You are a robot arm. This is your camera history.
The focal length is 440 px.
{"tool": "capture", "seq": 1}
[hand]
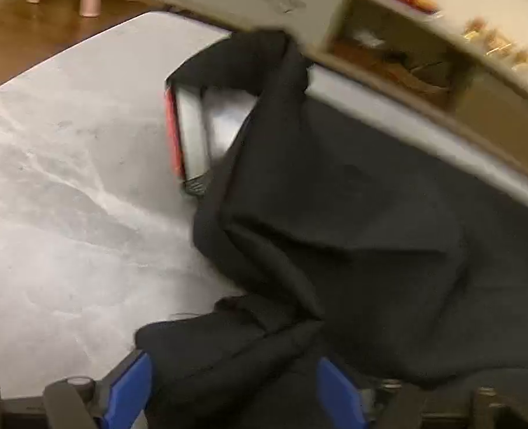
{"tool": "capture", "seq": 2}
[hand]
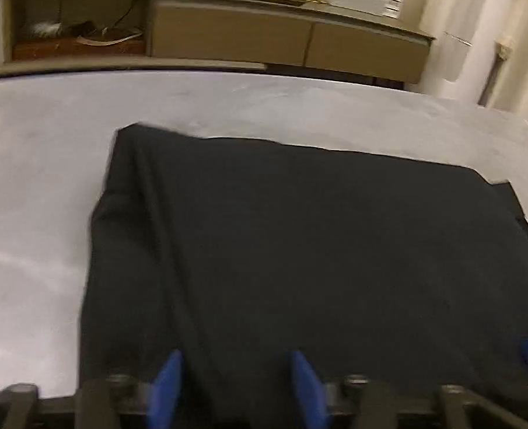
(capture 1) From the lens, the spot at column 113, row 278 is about 0.18 m away.
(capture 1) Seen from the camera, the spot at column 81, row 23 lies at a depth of 1.53 m.
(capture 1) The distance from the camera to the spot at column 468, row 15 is 1.47 m.
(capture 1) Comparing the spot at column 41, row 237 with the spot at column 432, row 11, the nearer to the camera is the spot at column 41, row 237.
